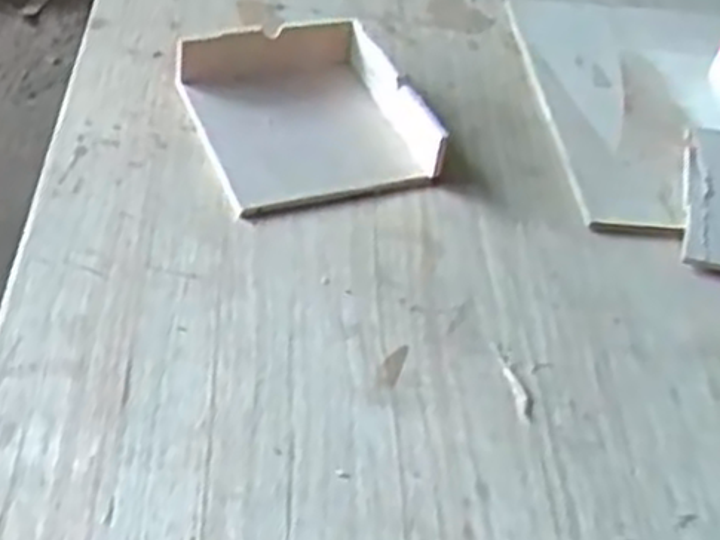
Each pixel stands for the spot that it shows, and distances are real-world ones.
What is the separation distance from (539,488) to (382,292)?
0.405 ft

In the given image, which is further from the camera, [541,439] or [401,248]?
[401,248]

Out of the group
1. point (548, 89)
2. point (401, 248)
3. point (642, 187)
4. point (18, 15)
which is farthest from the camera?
point (18, 15)

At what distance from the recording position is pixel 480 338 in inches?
20.33

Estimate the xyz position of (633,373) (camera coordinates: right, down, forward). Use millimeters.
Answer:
(129, 48, 514)

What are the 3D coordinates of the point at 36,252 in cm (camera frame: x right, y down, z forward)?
(-15.7, -0.8, 51.4)

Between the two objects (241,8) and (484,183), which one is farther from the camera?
(241,8)

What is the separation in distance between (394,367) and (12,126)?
137.6 cm

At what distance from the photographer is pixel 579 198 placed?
60.7cm

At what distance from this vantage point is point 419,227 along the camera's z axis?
56.7 centimetres

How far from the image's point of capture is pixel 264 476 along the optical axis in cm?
44.5

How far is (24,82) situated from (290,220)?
1.38 metres

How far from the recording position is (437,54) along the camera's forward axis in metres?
0.69

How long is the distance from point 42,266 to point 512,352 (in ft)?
0.75

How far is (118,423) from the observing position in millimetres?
450

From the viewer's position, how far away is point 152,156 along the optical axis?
568mm

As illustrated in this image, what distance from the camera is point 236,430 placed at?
459 millimetres

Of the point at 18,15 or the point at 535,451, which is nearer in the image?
the point at 535,451

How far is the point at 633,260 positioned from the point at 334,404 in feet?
0.64

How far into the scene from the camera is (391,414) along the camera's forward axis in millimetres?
477

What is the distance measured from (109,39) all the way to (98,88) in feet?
0.14

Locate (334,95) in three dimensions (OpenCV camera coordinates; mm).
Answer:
(-15, -102, 624)

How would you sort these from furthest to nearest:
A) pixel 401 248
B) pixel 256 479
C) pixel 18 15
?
1. pixel 18 15
2. pixel 401 248
3. pixel 256 479
